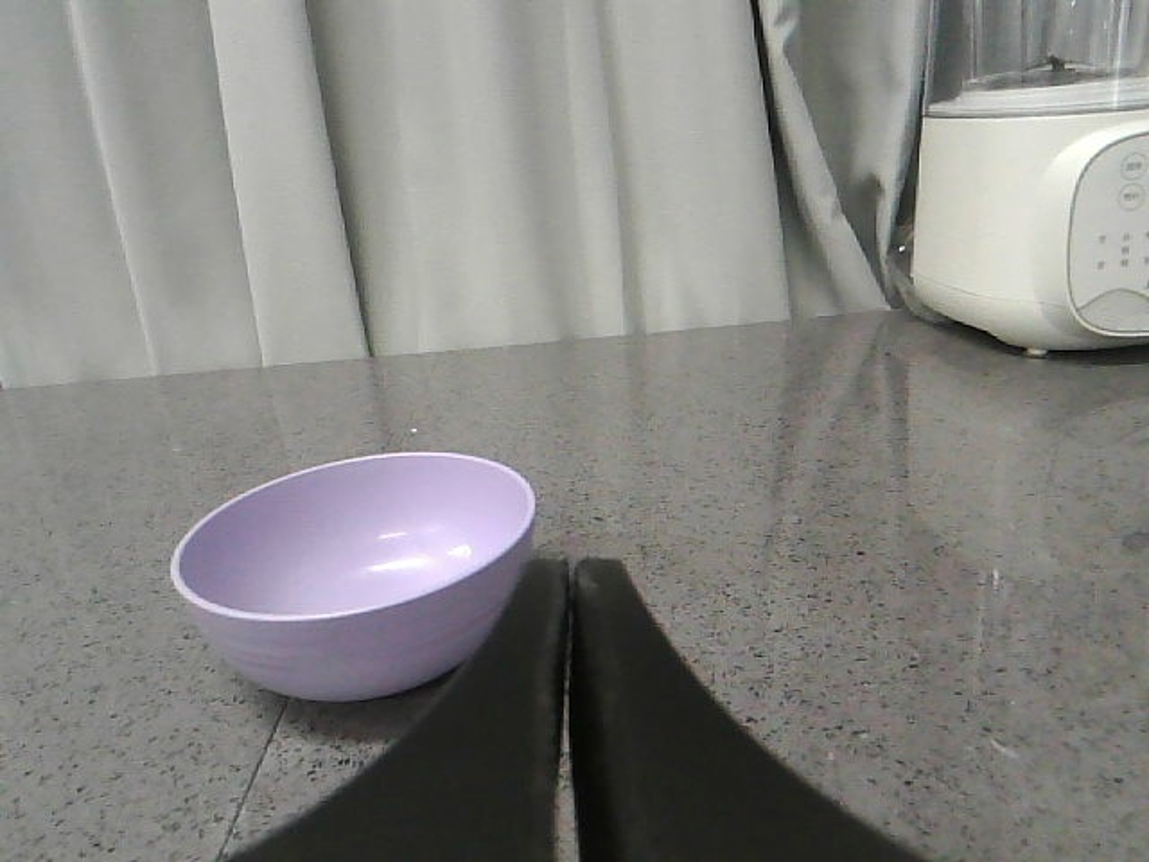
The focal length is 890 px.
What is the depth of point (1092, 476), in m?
0.456
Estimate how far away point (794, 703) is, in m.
0.309
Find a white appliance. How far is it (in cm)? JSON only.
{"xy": [1043, 196], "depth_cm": 58.0}
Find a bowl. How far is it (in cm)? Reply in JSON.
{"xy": [359, 564], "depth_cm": 38.7}
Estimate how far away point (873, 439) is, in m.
0.526
